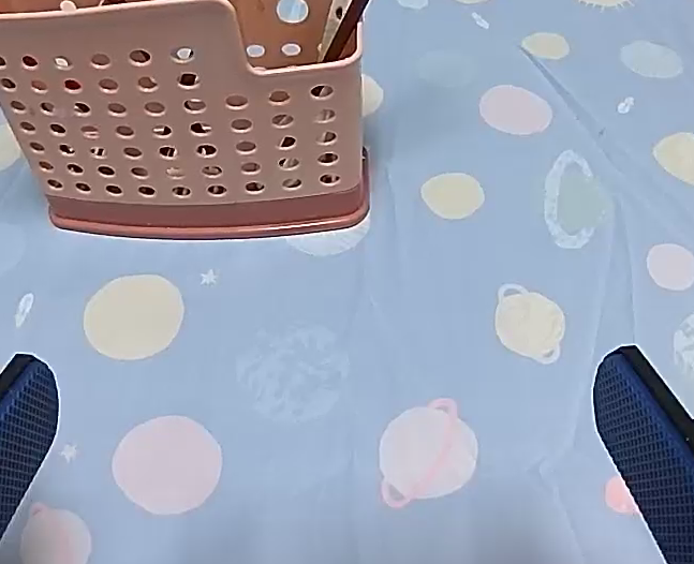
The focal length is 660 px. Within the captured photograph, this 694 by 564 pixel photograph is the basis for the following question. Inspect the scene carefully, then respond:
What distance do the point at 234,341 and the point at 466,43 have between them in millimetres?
269

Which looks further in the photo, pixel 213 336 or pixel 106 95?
pixel 213 336

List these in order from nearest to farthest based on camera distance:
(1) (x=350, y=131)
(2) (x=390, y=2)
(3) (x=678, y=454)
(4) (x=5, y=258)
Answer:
(3) (x=678, y=454) < (1) (x=350, y=131) < (4) (x=5, y=258) < (2) (x=390, y=2)

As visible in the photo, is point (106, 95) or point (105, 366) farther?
point (105, 366)

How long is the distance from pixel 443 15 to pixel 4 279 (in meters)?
0.349

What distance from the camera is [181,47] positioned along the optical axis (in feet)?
0.834

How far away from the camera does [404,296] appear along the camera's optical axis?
320 mm

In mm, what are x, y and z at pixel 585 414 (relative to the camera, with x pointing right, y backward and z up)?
(105, -279, -61)

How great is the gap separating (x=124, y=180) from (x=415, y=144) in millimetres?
167

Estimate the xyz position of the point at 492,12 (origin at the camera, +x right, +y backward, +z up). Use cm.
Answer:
(11.0, -45.5, 19.6)

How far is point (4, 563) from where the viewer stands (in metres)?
0.246

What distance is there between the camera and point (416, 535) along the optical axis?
254 mm

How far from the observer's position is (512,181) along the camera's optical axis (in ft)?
1.180

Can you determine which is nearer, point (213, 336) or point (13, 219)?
point (213, 336)

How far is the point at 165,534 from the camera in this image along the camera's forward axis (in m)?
0.257

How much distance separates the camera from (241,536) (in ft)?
0.842

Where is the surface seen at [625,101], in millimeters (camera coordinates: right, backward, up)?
(184, -398, 113)

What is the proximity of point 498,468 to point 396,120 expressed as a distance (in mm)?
219

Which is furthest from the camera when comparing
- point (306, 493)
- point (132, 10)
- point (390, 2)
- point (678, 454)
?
point (390, 2)

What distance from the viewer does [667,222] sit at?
1.104 feet

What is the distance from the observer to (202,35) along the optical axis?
24.9 centimetres

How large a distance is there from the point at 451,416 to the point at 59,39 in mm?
233

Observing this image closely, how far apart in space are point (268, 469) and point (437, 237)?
14.6 centimetres
